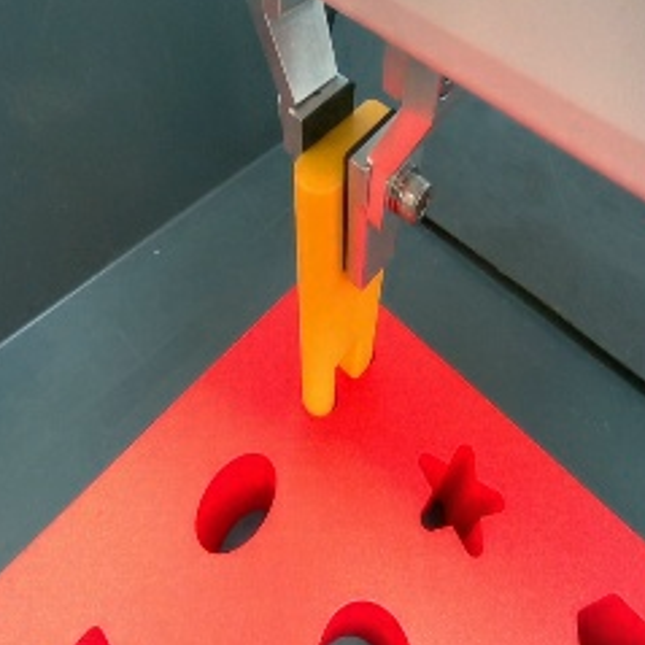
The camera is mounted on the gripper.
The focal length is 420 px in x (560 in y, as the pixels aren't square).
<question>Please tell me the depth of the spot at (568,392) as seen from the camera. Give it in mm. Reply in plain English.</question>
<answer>From the lens, the spot at (568,392) is about 270mm away.</answer>
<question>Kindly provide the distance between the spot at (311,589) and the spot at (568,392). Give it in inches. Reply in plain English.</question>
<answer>In the real scene, the spot at (311,589) and the spot at (568,392) are separated by 8.0in, point to point.</answer>
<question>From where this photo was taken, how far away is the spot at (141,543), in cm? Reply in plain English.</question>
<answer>The distance from the camera to the spot at (141,543) is 16.3cm.</answer>
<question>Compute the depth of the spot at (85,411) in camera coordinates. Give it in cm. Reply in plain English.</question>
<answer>Measured from the camera, the spot at (85,411) is 24.8cm away.</answer>
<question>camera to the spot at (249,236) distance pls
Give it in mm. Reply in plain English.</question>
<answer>The depth of the spot at (249,236) is 329mm.</answer>
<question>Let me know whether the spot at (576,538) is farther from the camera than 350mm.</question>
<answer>no</answer>
